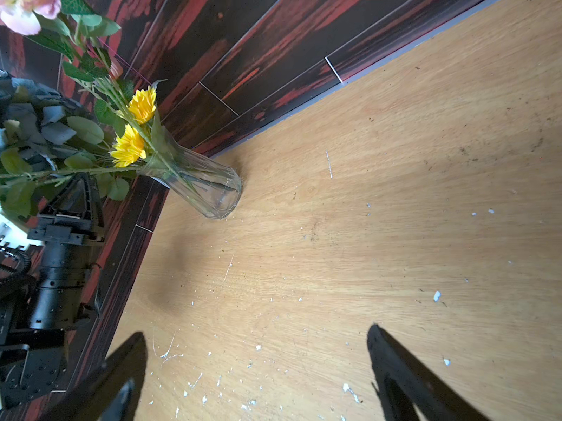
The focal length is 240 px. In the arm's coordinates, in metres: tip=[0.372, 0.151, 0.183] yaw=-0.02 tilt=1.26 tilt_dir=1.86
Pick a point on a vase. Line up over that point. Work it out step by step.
Vase: pixel (207, 183)
Where the gripper would land: (399, 378)
Gap right in the picture ≈ -0.211 m
Gap up in the picture ≈ 0.288 m
Picture right, in the arm's axes = (cos(yaw), sin(yaw)) = (cos(-0.02), sin(-0.02)) = (1.000, -0.020)
Picture up, in the arm's axes = (-sin(yaw), cos(yaw)) = (0.020, 1.000)
Move = gap right × picture right + gap up × picture up = -0.211 × (1.000, -0.020) + 0.288 × (0.020, 1.000) = (-0.205, 0.292) m
Goal = tip + move = (0.372, 0.151) + (-0.205, 0.292) = (0.167, 0.443) m
Length of the move = √((-0.205)² + 0.292²) = 0.357 m
Already lined up (within 0.02 m)? 0.357 ≥ 0.02, so no
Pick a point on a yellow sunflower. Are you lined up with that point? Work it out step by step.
Yellow sunflower: pixel (130, 146)
Where the gripper would land: (399, 378)
Gap right in the picture ≈ -0.232 m
Gap up in the picture ≈ 0.279 m
Picture right, in the arm's axes = (cos(yaw), sin(yaw)) = (cos(-0.02), sin(-0.02)) = (1.000, -0.020)
Picture up, in the arm's axes = (-sin(yaw), cos(yaw)) = (0.020, 1.000)
Move = gap right × picture right + gap up × picture up = -0.232 × (1.000, -0.020) + 0.279 × (0.020, 1.000) = (-0.226, 0.284) m
Goal = tip + move = (0.372, 0.151) + (-0.226, 0.284) = (0.146, 0.435) m
Length of the move = √((-0.226)² + 0.284²) = 0.363 m
Lined up (within 0.02 m)? 0.363 ≥ 0.02, so no
